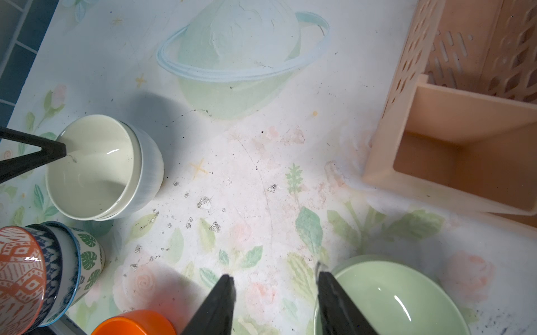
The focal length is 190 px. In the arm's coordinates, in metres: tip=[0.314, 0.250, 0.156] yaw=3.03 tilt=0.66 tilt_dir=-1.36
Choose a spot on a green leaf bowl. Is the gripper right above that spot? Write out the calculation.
Green leaf bowl: at (90, 258)
Where the gripper would land: (297, 235)
Gap right in the picture: about -0.274 m
Gap up in the picture: about -0.035 m
Picture right, in the arm's axes = (cos(yaw), sin(yaw)) = (cos(3.03), sin(3.03)) = (-0.994, 0.111)
Picture up, in the arm's axes = (-sin(yaw), cos(yaw)) = (-0.111, -0.994)
Move = gap right * picture right + gap up * picture up = -0.274 * (-0.994, 0.111) + (-0.035) * (-0.111, -0.994) = (0.276, 0.004) m
Target = tip + move = (0.314, 0.250) + (0.276, 0.004) = (0.590, 0.254) m
Length of the move = sqrt(0.276^2 + 0.004^2) = 0.276 m
Lined up (within 0.02 m)? 0.276 >= 0.02, so no
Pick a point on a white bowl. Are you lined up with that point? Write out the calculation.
White bowl: at (151, 170)
Where the gripper would land: (297, 235)
Gap right in the picture: about -0.176 m
Gap up in the picture: about 0.073 m
Picture right, in the arm's axes = (cos(yaw), sin(yaw)) = (cos(3.03), sin(3.03)) = (-0.994, 0.111)
Picture up, in the arm's axes = (-sin(yaw), cos(yaw)) = (-0.111, -0.994)
Move = gap right * picture right + gap up * picture up = -0.176 * (-0.994, 0.111) + 0.073 * (-0.111, -0.994) = (0.167, -0.092) m
Target = tip + move = (0.314, 0.250) + (0.167, -0.092) = (0.481, 0.158) m
Length of the move = sqrt(0.167^2 + (-0.092)^2) = 0.191 m
Lined up (within 0.02 m)? 0.191 >= 0.02, so no
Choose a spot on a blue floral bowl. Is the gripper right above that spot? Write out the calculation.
Blue floral bowl: at (55, 261)
Where the gripper would land: (297, 235)
Gap right in the picture: about -0.273 m
Gap up in the picture: about -0.029 m
Picture right, in the arm's axes = (cos(yaw), sin(yaw)) = (cos(3.03), sin(3.03)) = (-0.994, 0.111)
Picture up, in the arm's axes = (-sin(yaw), cos(yaw)) = (-0.111, -0.994)
Move = gap right * picture right + gap up * picture up = -0.273 * (-0.994, 0.111) + (-0.029) * (-0.111, -0.994) = (0.275, -0.001) m
Target = tip + move = (0.314, 0.250) + (0.275, -0.001) = (0.589, 0.249) m
Length of the move = sqrt(0.275^2 + (-0.001)^2) = 0.275 m
Lined up (within 0.02 m)? 0.275 >= 0.02, so no
